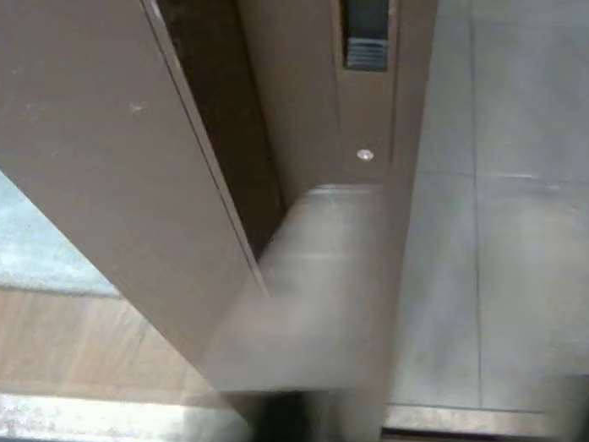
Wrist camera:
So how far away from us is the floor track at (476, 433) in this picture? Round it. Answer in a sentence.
It's about 4 ft away.
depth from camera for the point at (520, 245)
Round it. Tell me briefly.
4 ft, roughly.
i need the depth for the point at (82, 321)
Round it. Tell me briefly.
Close to 4 ft.
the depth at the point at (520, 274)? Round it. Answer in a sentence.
Its depth is about 4 ft.
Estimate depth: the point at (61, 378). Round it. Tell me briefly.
About 4 ft from the camera.
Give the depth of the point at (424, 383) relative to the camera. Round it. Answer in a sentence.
The camera is 4 ft from the point at (424, 383).
